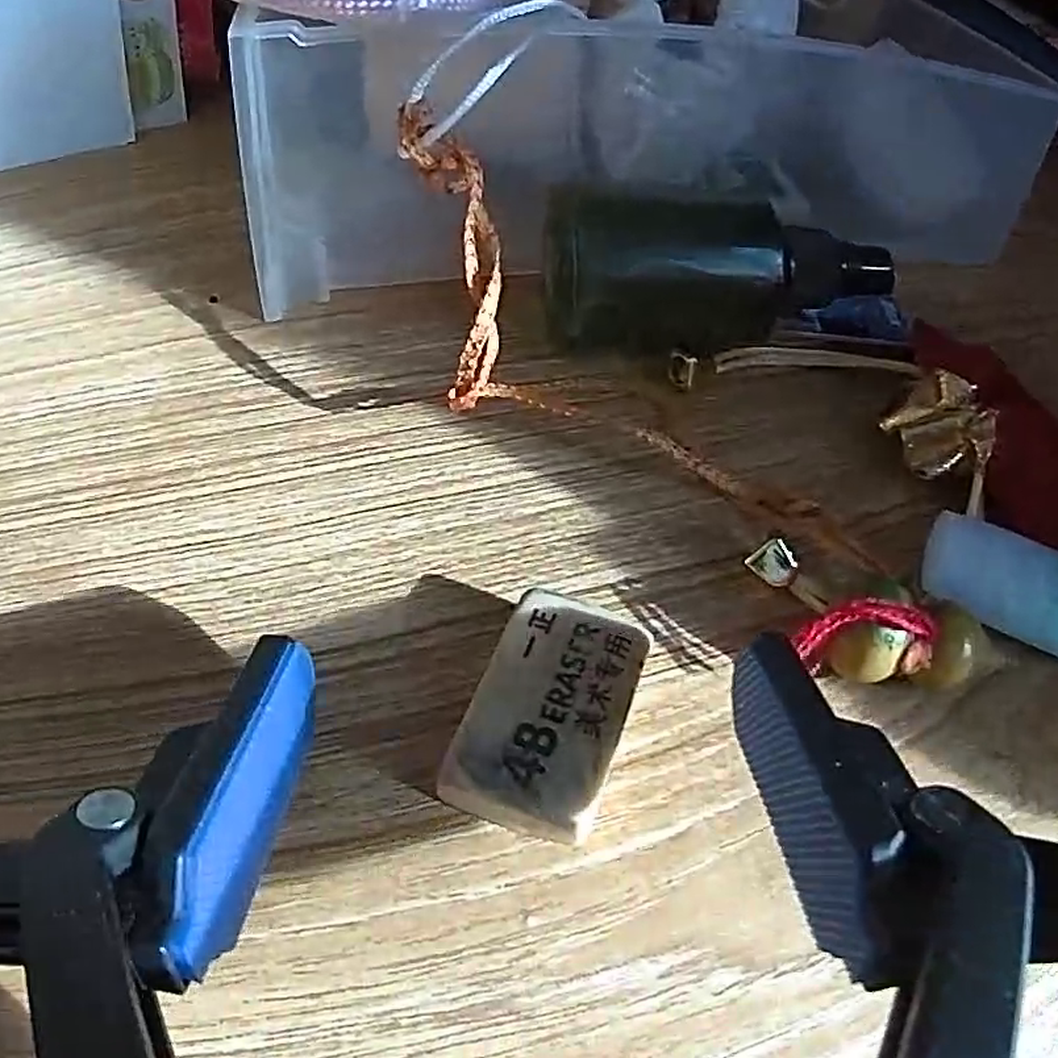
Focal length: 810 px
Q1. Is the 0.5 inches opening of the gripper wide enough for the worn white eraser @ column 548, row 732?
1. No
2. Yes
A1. 1.

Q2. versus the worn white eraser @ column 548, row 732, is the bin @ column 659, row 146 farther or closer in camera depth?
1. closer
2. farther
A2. 2.

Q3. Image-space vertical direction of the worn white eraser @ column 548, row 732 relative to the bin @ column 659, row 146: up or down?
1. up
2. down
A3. 2.

